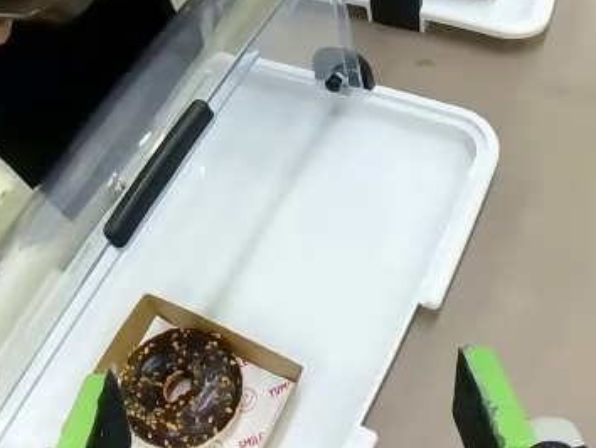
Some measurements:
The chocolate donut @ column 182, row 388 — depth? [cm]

about 42.2 cm

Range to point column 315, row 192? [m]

about 0.519 m

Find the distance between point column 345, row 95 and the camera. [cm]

about 55.1 cm

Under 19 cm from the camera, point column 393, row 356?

nope

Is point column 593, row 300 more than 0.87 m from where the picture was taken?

nope

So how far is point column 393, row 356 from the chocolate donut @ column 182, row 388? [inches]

about 6.0 in

